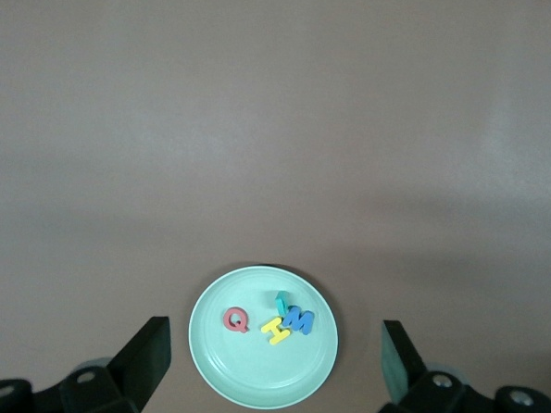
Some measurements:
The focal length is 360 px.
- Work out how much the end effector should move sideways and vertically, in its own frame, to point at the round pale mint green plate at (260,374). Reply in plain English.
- Move the gripper 4.5cm left and 21.0cm down.
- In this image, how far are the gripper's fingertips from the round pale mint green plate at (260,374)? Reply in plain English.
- I estimate 38.6cm.
